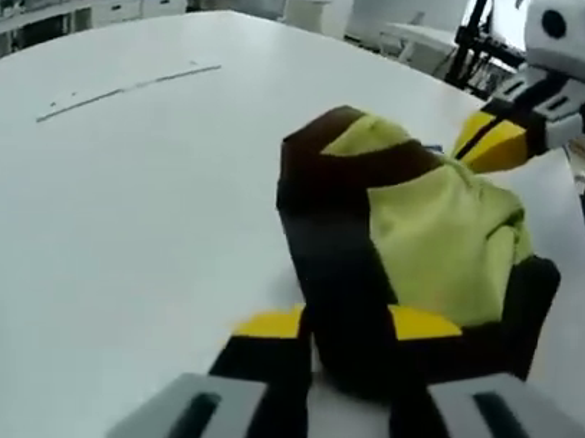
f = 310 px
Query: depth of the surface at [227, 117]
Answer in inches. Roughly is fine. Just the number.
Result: 12
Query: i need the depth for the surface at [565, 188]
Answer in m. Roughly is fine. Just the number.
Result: 0.32
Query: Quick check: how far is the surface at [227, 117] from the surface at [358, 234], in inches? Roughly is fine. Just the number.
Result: 9
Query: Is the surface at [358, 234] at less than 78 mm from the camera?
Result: Nope
